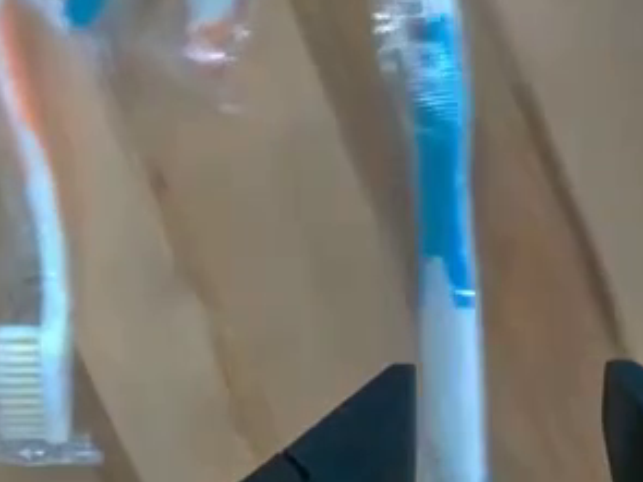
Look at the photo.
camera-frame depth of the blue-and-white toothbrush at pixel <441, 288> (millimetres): 150
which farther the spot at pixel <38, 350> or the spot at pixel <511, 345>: spot at pixel <38, 350>
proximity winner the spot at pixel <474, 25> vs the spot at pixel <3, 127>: spot at pixel <474, 25>
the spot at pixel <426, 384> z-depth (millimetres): 158
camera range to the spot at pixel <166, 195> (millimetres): 174
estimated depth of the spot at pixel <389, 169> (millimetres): 154
